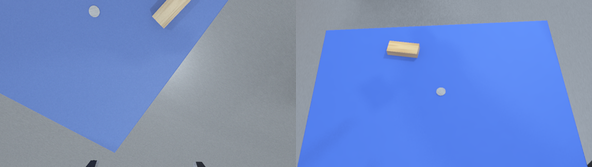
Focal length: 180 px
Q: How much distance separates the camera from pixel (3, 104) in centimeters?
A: It's 117.0 cm away.
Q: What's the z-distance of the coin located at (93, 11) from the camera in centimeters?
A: 34.9 cm or so.
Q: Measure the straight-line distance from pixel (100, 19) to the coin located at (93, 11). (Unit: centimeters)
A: About 1.8 cm, straight-line.
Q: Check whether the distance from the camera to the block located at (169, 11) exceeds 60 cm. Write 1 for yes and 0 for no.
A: 0
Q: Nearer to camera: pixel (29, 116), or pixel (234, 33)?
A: I'd say pixel (234, 33).
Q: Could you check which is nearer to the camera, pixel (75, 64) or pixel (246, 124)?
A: It's pixel (75, 64).
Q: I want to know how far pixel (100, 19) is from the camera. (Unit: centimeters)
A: About 35.6 cm.
